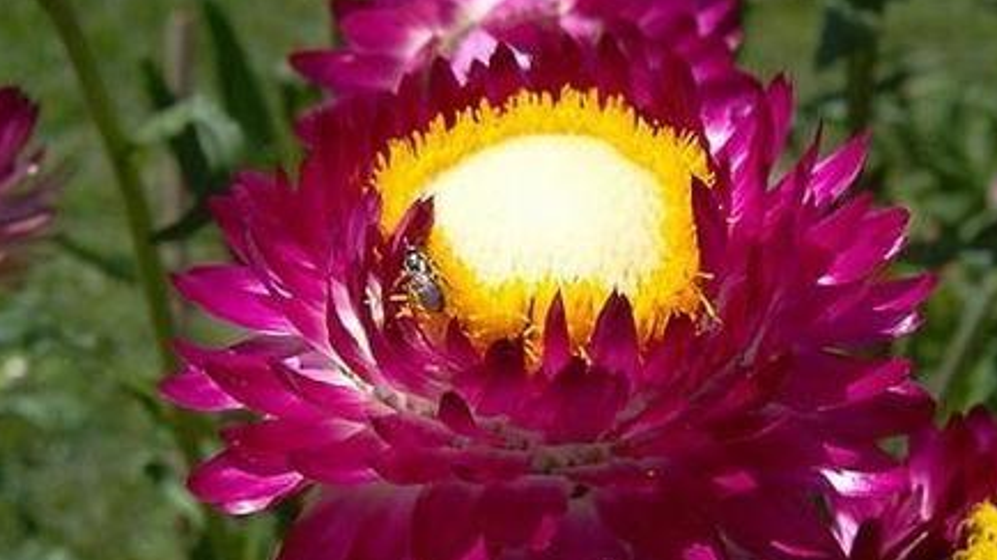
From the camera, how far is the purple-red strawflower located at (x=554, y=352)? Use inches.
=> 9.5 in
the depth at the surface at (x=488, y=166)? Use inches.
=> 10.4 in
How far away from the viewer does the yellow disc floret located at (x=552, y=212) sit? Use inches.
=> 10.1 in
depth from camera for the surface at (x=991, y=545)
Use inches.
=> 10.5 in
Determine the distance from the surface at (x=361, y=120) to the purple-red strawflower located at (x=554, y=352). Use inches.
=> 1.3 in
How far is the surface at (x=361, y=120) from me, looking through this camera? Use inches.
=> 10.6 in
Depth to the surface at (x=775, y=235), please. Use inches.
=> 9.9 in
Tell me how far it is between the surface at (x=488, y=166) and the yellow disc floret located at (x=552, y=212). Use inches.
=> 0.4 in
